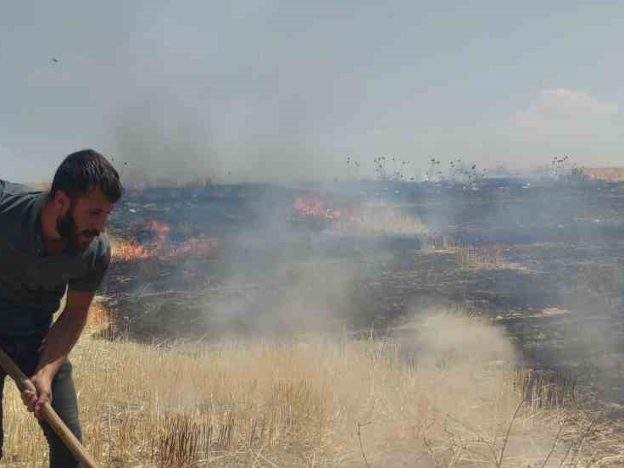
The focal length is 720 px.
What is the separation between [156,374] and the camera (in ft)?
19.9

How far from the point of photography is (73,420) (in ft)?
9.38

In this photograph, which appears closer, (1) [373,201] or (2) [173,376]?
(2) [173,376]

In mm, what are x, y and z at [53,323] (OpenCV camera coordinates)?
(-1118, 385, 2978)

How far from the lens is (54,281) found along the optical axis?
2577mm

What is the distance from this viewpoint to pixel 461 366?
701cm

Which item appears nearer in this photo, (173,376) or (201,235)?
(173,376)

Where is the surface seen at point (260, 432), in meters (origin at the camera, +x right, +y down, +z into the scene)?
(-0.34, 1.34, 4.81)

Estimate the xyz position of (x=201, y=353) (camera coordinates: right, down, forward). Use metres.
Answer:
(-1.13, 1.23, 7.24)

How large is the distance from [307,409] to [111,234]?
1212 cm

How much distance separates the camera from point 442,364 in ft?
23.2

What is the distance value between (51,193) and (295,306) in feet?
25.3

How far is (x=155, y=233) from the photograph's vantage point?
634 inches

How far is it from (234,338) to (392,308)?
2.52 metres

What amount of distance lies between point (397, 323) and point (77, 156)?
6.97m

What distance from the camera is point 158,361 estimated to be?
6495mm

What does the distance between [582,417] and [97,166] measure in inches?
175

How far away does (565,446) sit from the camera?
508 centimetres

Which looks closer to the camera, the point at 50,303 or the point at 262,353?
the point at 50,303

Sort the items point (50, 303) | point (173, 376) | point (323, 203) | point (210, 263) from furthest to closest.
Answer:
point (323, 203)
point (210, 263)
point (173, 376)
point (50, 303)

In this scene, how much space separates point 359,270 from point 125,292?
156 inches

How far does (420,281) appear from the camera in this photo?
38.2 feet

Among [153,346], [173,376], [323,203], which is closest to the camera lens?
[173,376]
